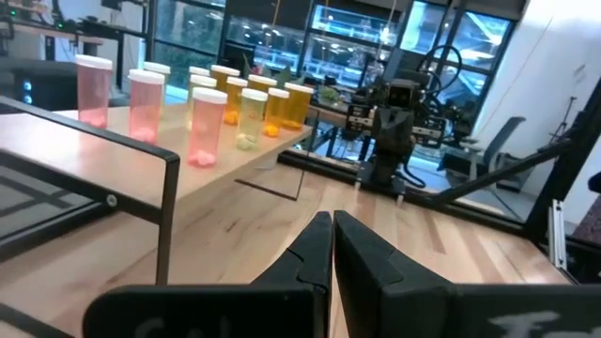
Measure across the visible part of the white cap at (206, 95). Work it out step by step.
Physical size ~ 2.6 cm
Edge pixels: (192, 93), (226, 98)
Size in pixels = sqrt((226 - 192)**2 + (98 - 93)**2) = 34 px
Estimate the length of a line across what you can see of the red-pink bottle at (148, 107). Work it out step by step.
Physical size ~ 2.5 cm
Edge pixels: (130, 107), (161, 107)
Size in pixels = 161 - 130 = 31 px
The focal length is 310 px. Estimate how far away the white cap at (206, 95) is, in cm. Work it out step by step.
Depth = focal length * physical size / size in pixels = 310 * 2.6 / 34 = 23.7 cm
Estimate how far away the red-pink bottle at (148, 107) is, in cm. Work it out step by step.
Depth = focal length * physical size / size in pixels = 310 * 2.5 / 31 = 25.0 cm
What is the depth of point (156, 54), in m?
4.884
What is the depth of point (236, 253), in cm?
39.7
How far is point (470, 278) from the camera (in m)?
0.475
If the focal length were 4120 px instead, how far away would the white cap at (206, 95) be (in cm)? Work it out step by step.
Depth = focal length * physical size / size in pixels = 4120 * 2.6 / 34 = 315.1 cm
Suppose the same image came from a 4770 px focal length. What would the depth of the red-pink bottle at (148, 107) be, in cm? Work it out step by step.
Depth = focal length * physical size / size in pixels = 4770 * 2.5 / 31 = 384.7 cm
